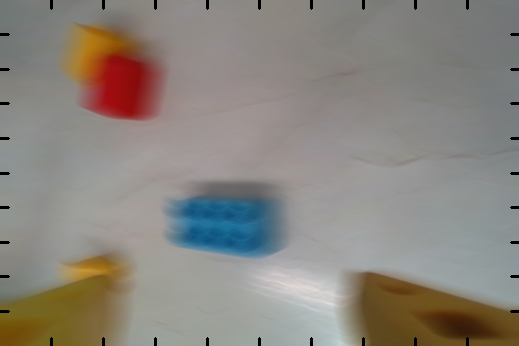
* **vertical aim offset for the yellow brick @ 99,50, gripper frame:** 1.9 cm up
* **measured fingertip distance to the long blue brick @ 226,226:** 13.0 cm
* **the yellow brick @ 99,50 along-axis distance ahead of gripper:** 21.4 cm
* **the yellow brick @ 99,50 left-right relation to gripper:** left
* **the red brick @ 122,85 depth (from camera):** 26.4 cm
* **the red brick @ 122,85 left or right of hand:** left
